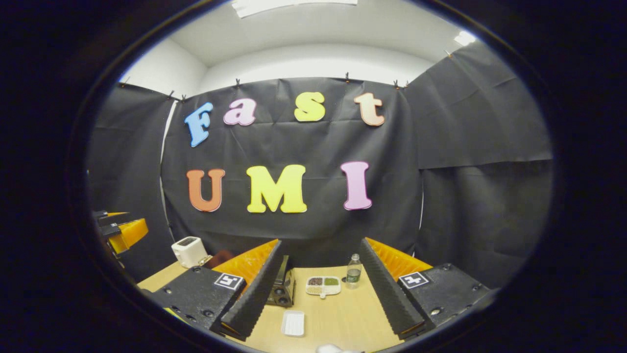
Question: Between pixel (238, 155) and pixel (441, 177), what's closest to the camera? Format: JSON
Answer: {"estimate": "pixel (441, 177)"}

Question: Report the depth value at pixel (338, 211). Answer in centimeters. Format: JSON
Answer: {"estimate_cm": 85.7}

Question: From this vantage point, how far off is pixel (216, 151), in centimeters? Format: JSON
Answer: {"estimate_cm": 86.9}

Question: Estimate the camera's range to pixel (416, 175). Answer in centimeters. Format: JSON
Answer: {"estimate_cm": 84.2}

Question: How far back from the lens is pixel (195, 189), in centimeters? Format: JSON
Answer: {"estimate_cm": 79.1}

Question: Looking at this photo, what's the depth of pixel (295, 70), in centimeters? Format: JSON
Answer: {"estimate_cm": 100.5}

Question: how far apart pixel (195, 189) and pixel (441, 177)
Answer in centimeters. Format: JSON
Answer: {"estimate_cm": 143.3}

